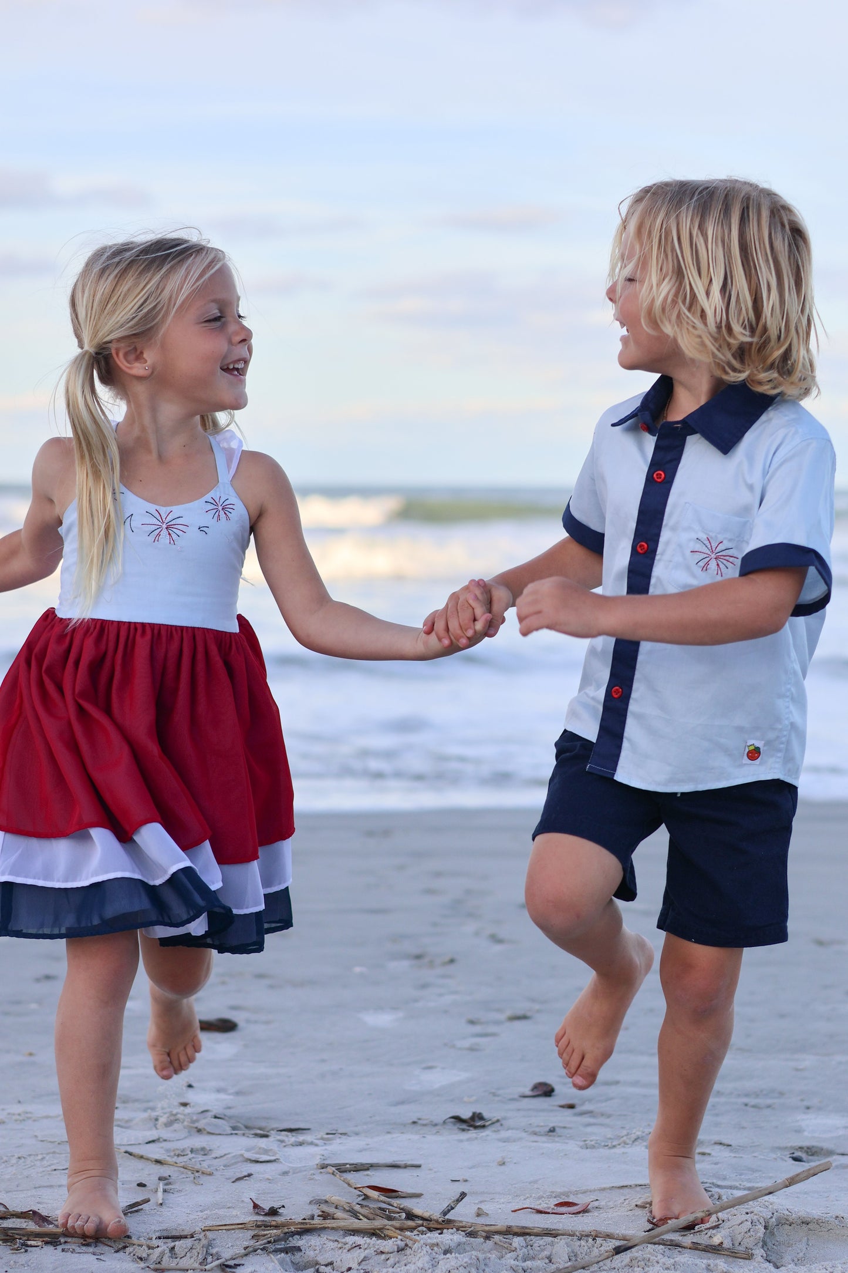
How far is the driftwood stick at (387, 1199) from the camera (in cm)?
241.8
